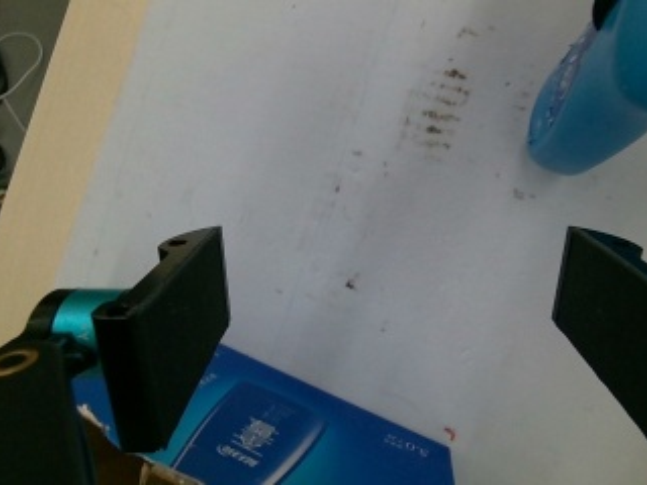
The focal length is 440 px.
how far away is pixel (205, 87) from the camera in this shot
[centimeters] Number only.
37.1

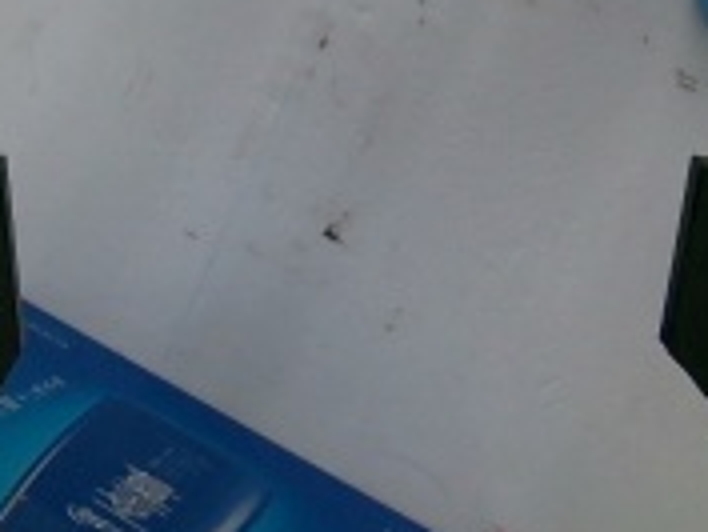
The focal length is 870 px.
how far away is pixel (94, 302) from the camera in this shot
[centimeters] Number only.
36.0

